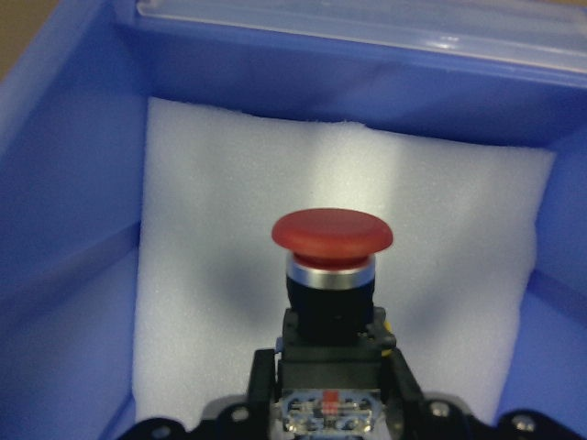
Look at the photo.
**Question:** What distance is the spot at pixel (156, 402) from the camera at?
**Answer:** In camera coordinates, the spot at pixel (156, 402) has a depth of 20.2 centimetres.

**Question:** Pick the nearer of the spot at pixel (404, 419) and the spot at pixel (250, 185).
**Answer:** Looking at the spot at pixel (404, 419) and the spot at pixel (250, 185), what sits nearer the lens is the spot at pixel (404, 419).

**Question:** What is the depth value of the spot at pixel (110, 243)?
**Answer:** From where the picture was taken, the spot at pixel (110, 243) is about 15.9 centimetres away.

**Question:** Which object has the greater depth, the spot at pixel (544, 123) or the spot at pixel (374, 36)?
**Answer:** Between the spot at pixel (544, 123) and the spot at pixel (374, 36), the object deeper in the scene is the spot at pixel (544, 123).

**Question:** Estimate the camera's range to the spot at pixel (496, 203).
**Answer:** In camera coordinates, the spot at pixel (496, 203) has a depth of 18.5 centimetres.

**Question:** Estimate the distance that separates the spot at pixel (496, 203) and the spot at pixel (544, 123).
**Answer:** Straight-line distance, the spot at pixel (496, 203) to the spot at pixel (544, 123): 3.7 centimetres.

